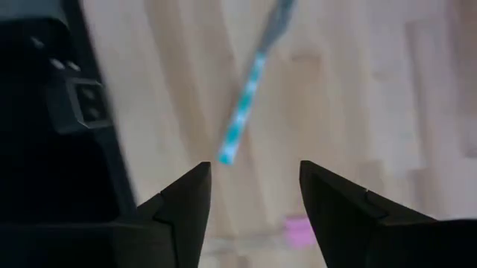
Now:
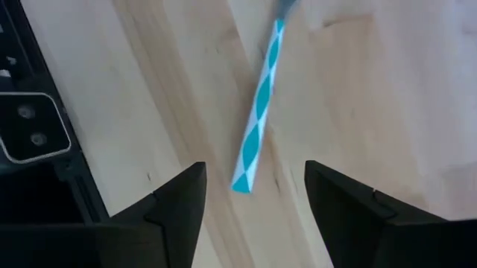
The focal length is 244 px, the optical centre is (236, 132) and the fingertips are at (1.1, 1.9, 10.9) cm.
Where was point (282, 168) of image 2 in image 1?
[252, 150]
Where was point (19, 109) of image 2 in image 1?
[83, 90]
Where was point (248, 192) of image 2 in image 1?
[228, 163]
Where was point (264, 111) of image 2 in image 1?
[245, 110]
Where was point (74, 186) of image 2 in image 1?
[105, 149]
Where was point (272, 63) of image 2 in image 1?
[254, 81]
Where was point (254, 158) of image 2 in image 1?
[235, 142]
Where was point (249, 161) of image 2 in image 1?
[231, 142]
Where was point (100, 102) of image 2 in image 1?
[131, 87]
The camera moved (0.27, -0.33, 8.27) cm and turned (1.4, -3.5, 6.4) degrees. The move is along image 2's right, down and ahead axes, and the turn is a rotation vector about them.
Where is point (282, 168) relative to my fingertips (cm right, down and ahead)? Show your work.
Same point in image 1: (252, 150)
Lens distortion: small
Without the rotation = (252, 150) rotated by (-1.4, 3.5, -6.4) degrees = (269, 153)
Parallax in y = 153 - 168 = -15 px
Pixels from centre = 153 - 132 = 21 px
Depth = (focal length * move down - pixels from centre * move ahead) / parallax = (244 * (-0.33) - 21 * 8.27) / (-15) = (-80.52 - 173.67) / (-15) = -254.19 / (-15) = 16.9 cm
Right of the camera = (x - centre x) * depth / focal length = (282 - 236) * 16.9 / 244 = 3.2 cm
Down from the camera = (y - centre y) * depth / focal length = (168 - 132) * 16.9 / 244 = 2.5 cm
Offset = (right, down, depth) - fingertips = (3.2, 2.5, 16.9) - (1.1, 1.9, 10.9) = (2.1, 0.6, 6.0) cm
Between the fingers? no
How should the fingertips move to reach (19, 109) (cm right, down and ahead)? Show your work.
Same point in image 1: (83, 90)
Lens distortion: small
Without the rotation = (83, 90) rotated by (-1.4, 3.5, -6.4) degrees = (100, 113)
Parallax in x = 100 - 19 = 81 px
Pixels from centre = 100 - 236 = -136 px
Depth = (focal length * move right - pixels from centre * move ahead) / parallax = (244 * 0.27 - (-136) * 8.27) / 81 = (65.88 - (-1124.72)) / 81 = 1190.6 / 81 = 14.7 cm
Right of the camera ≈ -13.3 cm
Down from the camera ≈ -1.4 cm
Offset = (right, down, depth) - fingertips = (-13.3, -1.4, 14.7) - (1.1, 1.9, 10.9) = (-14.4, -3.3, 3.8) cm
Between the fingers? no
